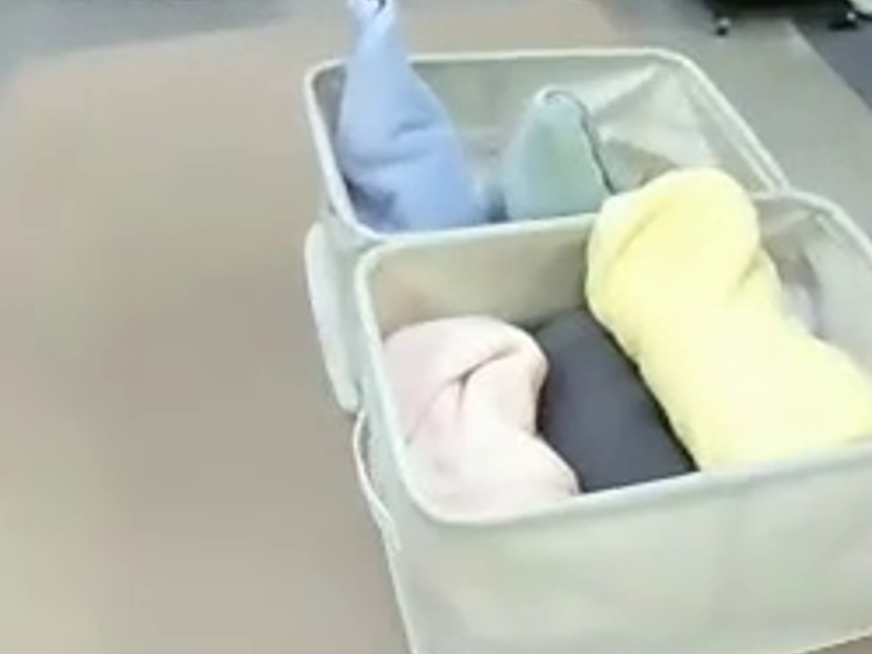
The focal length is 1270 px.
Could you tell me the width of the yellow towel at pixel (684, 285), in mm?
83

